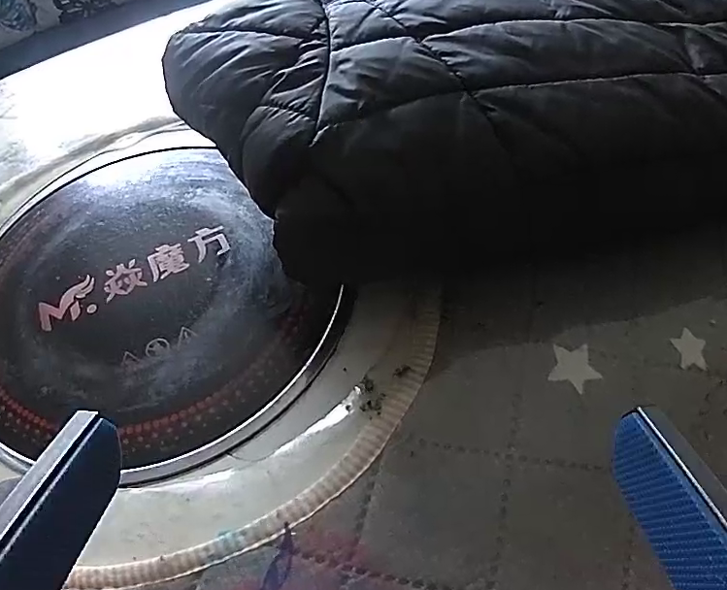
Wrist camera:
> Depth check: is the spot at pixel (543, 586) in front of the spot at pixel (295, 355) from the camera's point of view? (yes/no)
Yes
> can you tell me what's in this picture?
a black quilted padded item lies partly over a round black plate with chinese writing, on a grey patterned surface with white stars, with two blue gripper fingers at the bottom edges.
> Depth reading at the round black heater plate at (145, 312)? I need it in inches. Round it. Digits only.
11
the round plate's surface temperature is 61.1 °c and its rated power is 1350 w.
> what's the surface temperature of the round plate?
the round plate's surface temperature is 61.1 °c.
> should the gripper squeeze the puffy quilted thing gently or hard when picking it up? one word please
gently
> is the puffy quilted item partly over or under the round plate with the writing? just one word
over
